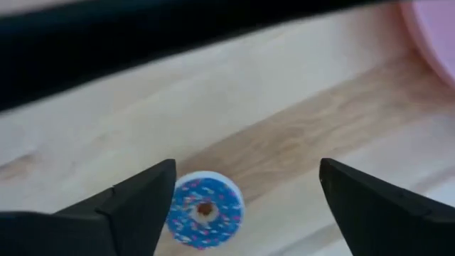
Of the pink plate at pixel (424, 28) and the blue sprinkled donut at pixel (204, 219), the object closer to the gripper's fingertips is the blue sprinkled donut.
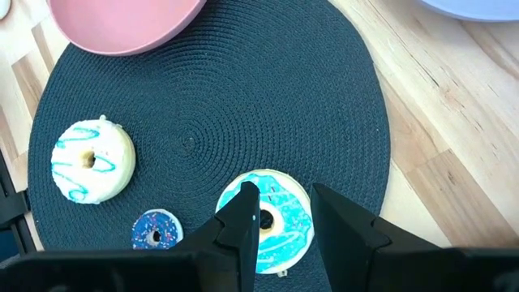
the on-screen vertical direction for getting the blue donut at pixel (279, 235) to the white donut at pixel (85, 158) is up
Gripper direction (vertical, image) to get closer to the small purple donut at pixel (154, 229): down.
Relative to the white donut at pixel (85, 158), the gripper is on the right.
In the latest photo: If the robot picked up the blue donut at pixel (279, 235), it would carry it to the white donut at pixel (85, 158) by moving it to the left in the frame.
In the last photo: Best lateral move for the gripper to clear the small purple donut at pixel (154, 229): right.
